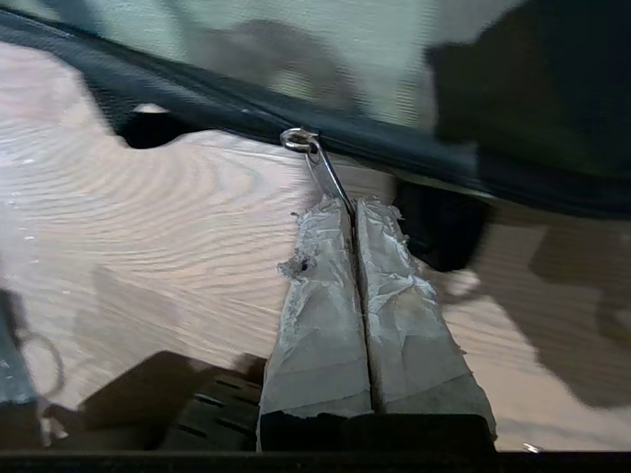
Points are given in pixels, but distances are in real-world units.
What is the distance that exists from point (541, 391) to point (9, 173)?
0.52 meters

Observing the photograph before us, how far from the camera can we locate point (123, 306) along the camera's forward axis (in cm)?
42.5

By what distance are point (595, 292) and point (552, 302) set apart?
0.03 metres

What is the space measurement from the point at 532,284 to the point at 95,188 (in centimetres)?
37.4

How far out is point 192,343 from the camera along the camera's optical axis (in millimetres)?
411

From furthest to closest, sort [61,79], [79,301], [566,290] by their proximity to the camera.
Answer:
1. [79,301]
2. [61,79]
3. [566,290]

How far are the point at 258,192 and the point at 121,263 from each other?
17.2 centimetres

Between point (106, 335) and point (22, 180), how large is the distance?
178 millimetres

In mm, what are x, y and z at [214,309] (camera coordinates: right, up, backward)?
(-92, -67, -386)

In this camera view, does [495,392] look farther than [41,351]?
No

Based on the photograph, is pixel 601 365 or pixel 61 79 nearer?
pixel 601 365

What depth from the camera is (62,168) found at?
0.40 m

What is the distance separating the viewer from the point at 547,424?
0.32m

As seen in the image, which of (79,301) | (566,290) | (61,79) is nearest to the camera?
(566,290)

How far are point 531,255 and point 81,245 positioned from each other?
1.313 ft

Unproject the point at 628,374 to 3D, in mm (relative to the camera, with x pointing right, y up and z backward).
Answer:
(215, -95, -288)

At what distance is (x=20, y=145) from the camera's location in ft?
1.32

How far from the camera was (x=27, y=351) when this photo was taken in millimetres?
509

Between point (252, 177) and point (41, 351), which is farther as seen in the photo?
point (41, 351)

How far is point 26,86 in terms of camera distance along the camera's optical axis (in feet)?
1.25

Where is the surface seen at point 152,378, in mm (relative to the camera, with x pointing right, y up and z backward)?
(-173, -151, -446)

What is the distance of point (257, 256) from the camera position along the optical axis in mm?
354

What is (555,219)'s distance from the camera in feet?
0.89
